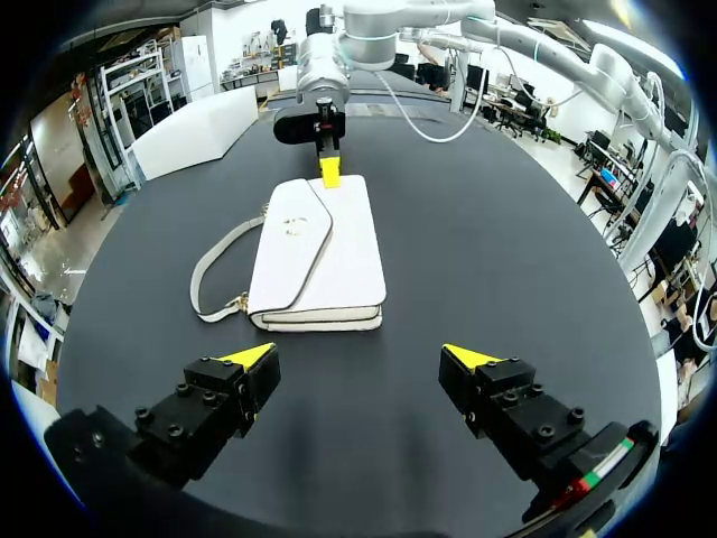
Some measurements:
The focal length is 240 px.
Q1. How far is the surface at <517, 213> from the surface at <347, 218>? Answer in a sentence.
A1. Going straight from the surface at <517, 213> to the surface at <347, 218> covers 36 centimeters.

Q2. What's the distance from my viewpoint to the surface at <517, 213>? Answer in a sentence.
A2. Seen from the camera, the surface at <517, 213> lies at a depth of 40 centimeters.

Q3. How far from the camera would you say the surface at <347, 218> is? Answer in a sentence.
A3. The range from the camera to the surface at <347, 218> is 28 centimeters.

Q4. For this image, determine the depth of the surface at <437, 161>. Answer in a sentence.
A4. The depth of the surface at <437, 161> is 50 centimeters.

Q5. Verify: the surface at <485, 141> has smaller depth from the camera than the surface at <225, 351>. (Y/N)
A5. N

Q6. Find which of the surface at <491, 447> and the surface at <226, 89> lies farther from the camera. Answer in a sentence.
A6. In terms of distance to the camera, between the surface at <491, 447> and the surface at <226, 89> the larger belongs to the surface at <226, 89>.

